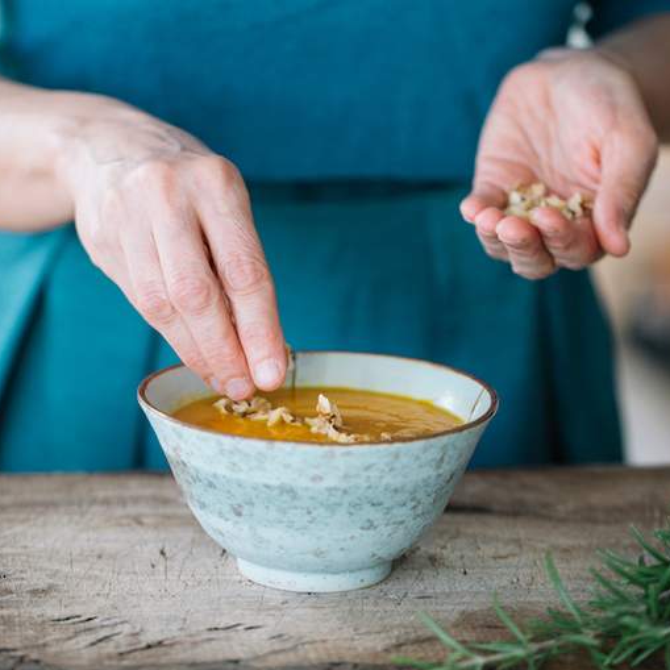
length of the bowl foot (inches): 2.4
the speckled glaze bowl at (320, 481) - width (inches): 4.6
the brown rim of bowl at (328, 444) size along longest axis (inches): 5.9
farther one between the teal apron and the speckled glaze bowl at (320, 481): teal apron
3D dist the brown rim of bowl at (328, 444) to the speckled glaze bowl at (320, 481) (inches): 0.7
